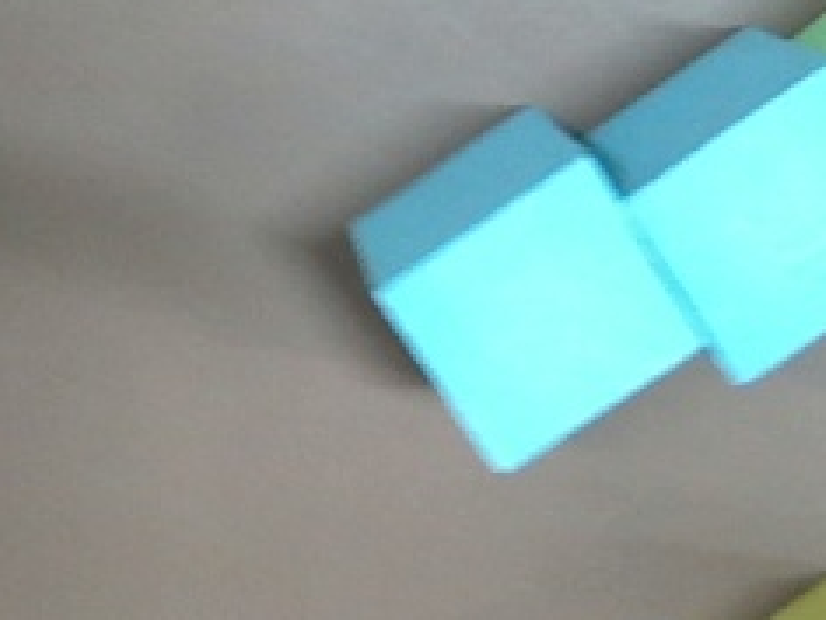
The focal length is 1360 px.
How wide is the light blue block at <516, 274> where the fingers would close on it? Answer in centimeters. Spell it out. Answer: six centimetres
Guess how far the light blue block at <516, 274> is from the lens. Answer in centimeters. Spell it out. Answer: thirty-three centimetres
